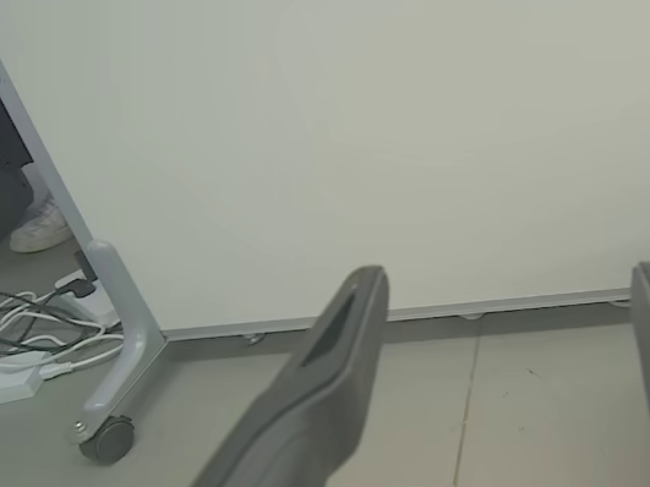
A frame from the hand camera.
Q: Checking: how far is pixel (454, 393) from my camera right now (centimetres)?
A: 82.0 centimetres.
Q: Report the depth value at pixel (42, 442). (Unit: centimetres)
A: 101.4 centimetres.
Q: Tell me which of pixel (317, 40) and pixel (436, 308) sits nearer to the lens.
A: Pixel (317, 40).
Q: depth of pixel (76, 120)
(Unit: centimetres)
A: 85.7 centimetres.
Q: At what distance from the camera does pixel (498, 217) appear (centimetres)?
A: 76.9 centimetres.
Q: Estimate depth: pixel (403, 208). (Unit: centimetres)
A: 80.1 centimetres.
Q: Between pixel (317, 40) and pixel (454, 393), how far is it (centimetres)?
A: 48.9 centimetres.
